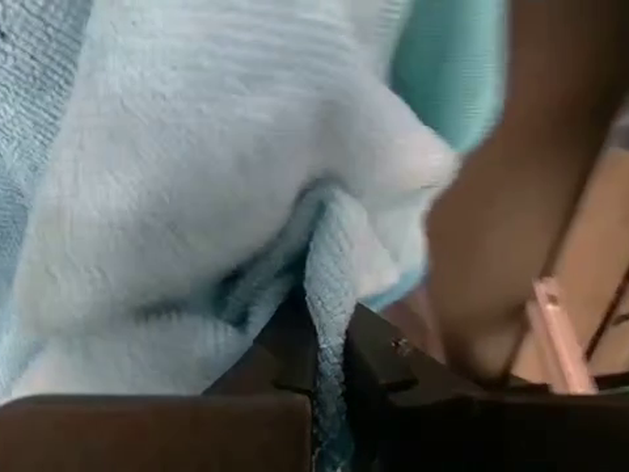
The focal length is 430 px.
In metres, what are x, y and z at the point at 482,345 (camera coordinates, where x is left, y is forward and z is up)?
(-0.134, 0.352, -0.088)

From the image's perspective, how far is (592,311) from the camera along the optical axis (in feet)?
6.08

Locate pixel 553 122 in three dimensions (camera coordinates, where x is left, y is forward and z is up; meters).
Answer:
(-0.154, 0.288, 0.073)

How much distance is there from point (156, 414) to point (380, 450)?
0.128 feet

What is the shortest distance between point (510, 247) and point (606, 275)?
179.4 centimetres

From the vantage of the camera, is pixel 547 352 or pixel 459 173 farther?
pixel 547 352

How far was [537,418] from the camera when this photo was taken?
0.04 meters

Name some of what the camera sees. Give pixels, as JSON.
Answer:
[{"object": "teal towel", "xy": [182, 197]}]

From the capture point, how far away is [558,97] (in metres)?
0.28

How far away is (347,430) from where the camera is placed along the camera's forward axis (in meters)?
0.08

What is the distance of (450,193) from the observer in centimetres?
28.0

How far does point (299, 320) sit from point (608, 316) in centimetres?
224.9

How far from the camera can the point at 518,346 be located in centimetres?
36.4

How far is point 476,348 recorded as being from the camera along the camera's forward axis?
13.78 inches

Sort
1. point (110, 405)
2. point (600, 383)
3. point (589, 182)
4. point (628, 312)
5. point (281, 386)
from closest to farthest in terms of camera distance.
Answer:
point (110, 405) → point (281, 386) → point (589, 182) → point (600, 383) → point (628, 312)

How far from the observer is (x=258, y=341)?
0.242 ft

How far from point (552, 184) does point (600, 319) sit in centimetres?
194.6

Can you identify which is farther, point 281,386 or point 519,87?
point 519,87
